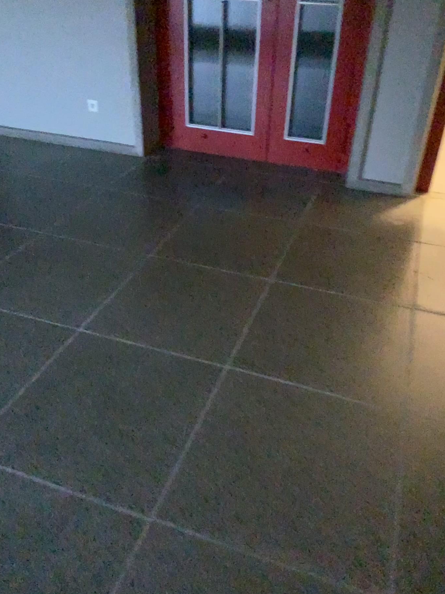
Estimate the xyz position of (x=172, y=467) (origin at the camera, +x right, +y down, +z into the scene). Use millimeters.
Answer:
(-158, 541, 1672)

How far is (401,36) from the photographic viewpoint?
304 cm

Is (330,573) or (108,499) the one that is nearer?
(330,573)

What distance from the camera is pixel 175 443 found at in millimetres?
1757

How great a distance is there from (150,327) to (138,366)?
0.83 ft

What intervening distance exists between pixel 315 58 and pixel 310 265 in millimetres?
1630

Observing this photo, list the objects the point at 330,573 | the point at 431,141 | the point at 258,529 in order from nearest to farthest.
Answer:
1. the point at 330,573
2. the point at 258,529
3. the point at 431,141

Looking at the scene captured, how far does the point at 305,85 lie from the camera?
11.8ft

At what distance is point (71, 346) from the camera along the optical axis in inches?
84.7

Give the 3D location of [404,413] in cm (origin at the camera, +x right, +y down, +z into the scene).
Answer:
(65, 42, 189)

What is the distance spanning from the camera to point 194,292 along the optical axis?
2.49m

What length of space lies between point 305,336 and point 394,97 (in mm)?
1863

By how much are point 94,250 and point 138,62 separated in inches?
66.2

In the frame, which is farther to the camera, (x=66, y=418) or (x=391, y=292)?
(x=391, y=292)

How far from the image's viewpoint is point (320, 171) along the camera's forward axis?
3.78m

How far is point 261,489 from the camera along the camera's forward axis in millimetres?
1618

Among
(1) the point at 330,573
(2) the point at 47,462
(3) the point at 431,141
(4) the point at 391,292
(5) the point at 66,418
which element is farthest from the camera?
(3) the point at 431,141

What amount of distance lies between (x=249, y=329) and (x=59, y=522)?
3.54 feet

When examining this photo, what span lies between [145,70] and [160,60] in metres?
0.15

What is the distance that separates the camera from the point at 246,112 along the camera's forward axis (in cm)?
384

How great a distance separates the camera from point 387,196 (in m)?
3.49

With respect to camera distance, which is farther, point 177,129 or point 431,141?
point 177,129

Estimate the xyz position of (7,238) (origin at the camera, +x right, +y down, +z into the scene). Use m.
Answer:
(-1.20, -0.33, 2.89)
